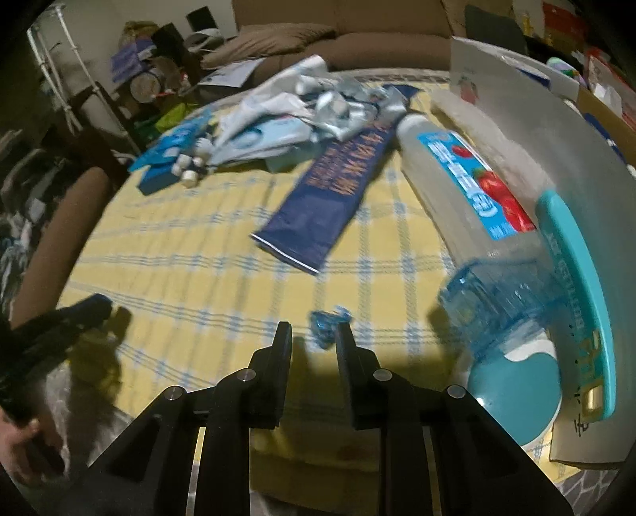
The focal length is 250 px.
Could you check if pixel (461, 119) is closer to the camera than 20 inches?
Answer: yes
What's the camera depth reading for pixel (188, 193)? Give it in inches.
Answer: 10.5
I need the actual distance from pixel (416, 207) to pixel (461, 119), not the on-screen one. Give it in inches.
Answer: 4.7
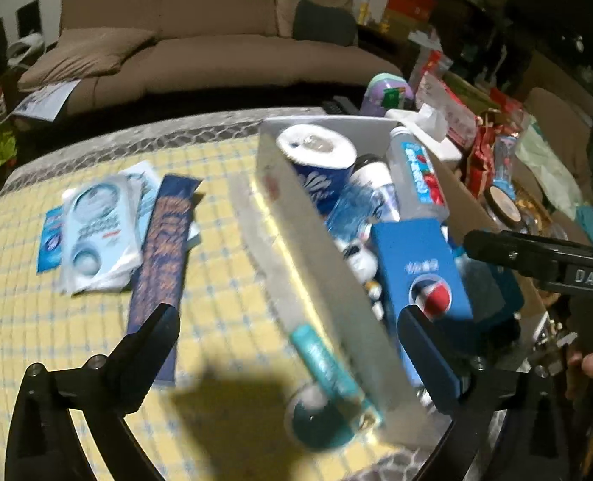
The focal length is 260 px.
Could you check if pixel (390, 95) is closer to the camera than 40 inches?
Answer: yes
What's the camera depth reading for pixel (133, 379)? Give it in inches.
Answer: 2.5
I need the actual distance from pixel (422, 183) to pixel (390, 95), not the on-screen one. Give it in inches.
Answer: 14.3
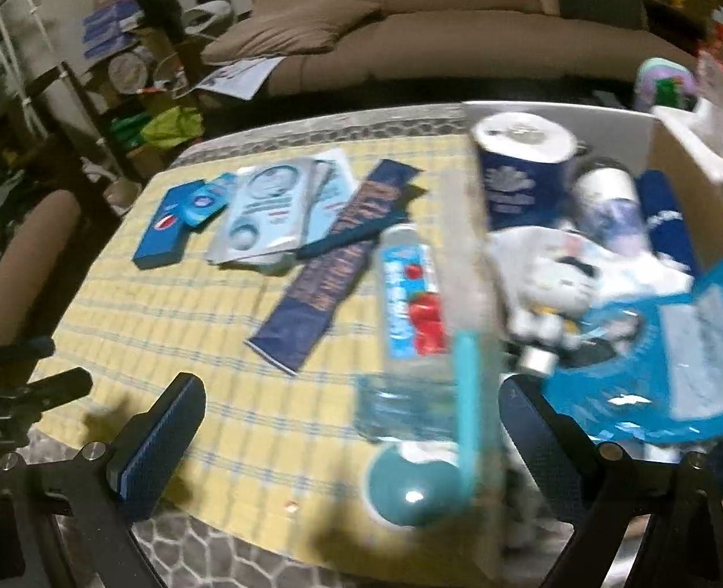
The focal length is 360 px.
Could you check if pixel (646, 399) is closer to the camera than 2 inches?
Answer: no
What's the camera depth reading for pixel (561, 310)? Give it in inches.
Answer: 7.3
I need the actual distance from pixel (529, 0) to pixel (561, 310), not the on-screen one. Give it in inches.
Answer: 60.3
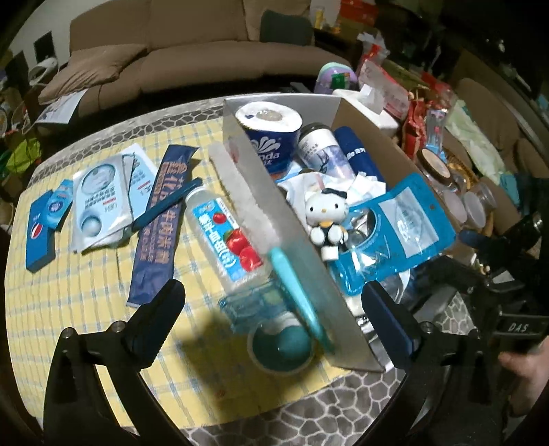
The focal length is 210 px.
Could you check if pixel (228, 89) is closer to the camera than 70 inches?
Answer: yes
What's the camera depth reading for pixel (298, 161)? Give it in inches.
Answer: 15.2
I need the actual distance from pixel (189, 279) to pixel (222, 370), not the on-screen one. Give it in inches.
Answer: 4.9
